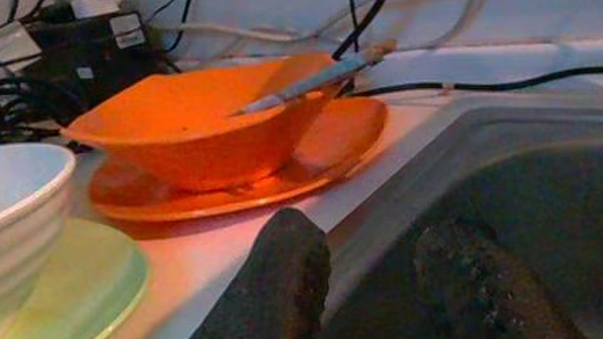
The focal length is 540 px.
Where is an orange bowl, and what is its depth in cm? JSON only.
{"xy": [212, 141], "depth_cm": 29.6}
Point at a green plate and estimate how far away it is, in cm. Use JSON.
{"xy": [94, 275], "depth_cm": 26.5}
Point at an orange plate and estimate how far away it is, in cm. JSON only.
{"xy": [125, 191], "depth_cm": 36.3}
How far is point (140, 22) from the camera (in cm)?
62.6
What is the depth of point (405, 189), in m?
0.319
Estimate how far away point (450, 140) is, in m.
0.373
